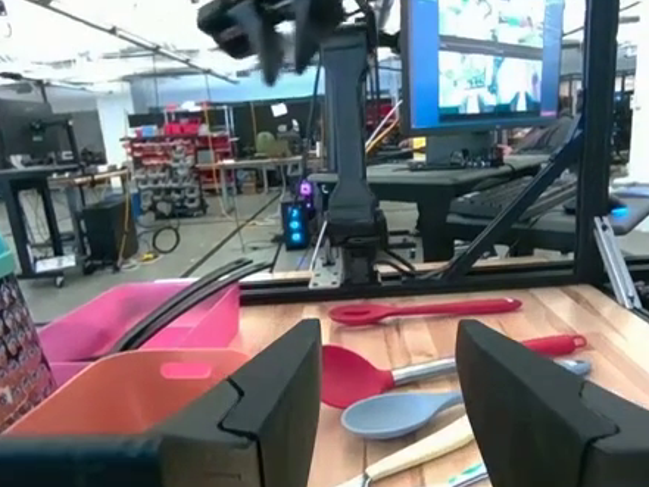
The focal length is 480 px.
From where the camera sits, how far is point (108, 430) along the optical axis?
0.398 metres

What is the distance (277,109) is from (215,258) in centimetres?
174.0

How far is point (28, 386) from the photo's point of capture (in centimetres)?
36.8

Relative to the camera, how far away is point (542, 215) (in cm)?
78.0

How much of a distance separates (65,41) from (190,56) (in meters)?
0.972

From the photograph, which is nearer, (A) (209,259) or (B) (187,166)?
(A) (209,259)

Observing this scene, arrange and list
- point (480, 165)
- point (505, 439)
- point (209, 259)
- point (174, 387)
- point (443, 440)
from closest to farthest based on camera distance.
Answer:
1. point (505, 439)
2. point (443, 440)
3. point (174, 387)
4. point (480, 165)
5. point (209, 259)

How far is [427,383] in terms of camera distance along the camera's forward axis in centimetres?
46.1

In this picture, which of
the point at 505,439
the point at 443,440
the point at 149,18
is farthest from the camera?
the point at 149,18

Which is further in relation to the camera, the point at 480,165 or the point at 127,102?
the point at 127,102

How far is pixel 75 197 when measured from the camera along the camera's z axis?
3594 millimetres

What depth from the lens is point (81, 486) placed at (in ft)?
0.120

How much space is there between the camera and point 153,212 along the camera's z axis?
4364mm

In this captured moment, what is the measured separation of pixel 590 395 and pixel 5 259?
405 mm

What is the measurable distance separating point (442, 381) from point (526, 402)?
41.4cm

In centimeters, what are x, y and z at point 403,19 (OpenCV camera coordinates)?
(15.5, -43.4, 92.6)

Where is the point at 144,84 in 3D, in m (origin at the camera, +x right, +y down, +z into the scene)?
(-1.610, -1.428, 4.388)

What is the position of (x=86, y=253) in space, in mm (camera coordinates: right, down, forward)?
(-1744, 78, 3564)

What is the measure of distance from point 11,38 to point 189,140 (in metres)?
1.514

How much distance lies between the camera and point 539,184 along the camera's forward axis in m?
0.664

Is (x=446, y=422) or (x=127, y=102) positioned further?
(x=127, y=102)

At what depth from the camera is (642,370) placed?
0.425 m
